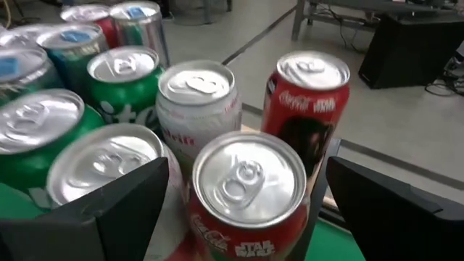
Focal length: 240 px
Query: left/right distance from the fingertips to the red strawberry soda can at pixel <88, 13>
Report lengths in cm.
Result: Probably 17.3 centimetres to the left.
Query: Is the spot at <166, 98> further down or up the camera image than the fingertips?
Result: The spot at <166, 98> is further up in the camera image.
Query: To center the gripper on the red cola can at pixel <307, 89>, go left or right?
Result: For the red cola can at pixel <307, 89>, it's right.
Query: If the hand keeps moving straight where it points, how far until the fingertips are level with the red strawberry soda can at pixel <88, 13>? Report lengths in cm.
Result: Around 19.8 centimetres to go.
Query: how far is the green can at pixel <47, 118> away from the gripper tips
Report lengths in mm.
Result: 124 millimetres, roughly.
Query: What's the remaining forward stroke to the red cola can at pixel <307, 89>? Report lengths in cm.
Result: I'd say 6.9 centimetres.
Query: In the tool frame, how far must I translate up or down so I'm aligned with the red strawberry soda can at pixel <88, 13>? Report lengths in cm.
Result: In the end effector's frame, the vertical correction needed to align with the red strawberry soda can at pixel <88, 13> is 8.4 centimetres up.
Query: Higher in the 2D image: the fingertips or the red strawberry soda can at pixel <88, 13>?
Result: In the 2D image, the red strawberry soda can at pixel <88, 13> appears higher than the fingertips.
